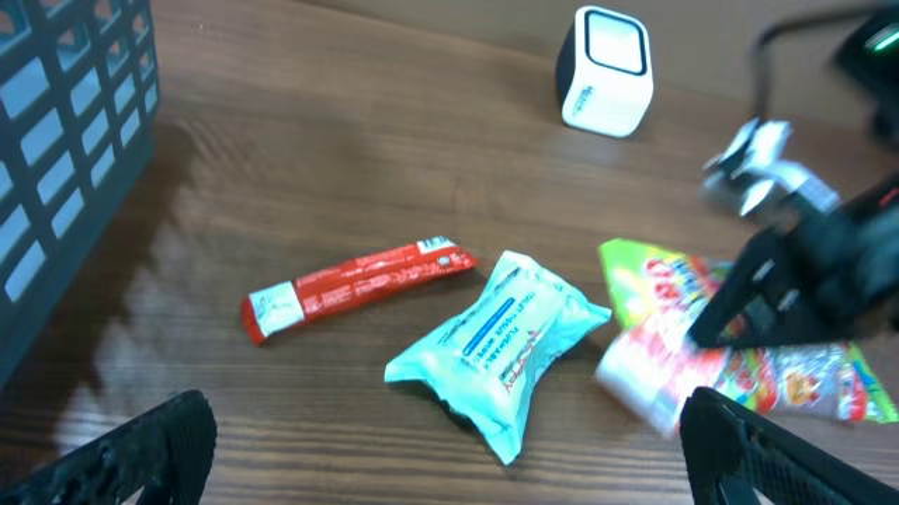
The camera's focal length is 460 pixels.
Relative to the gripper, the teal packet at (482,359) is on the right.
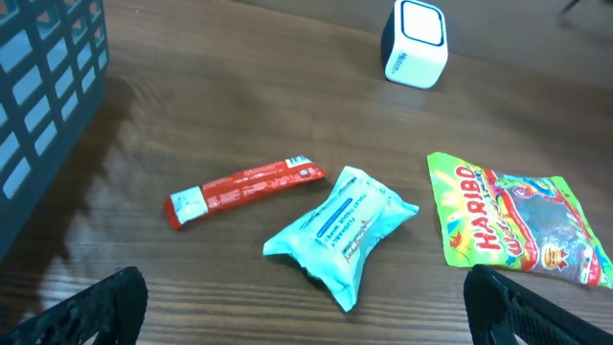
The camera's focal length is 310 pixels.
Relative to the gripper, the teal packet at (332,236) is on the right.
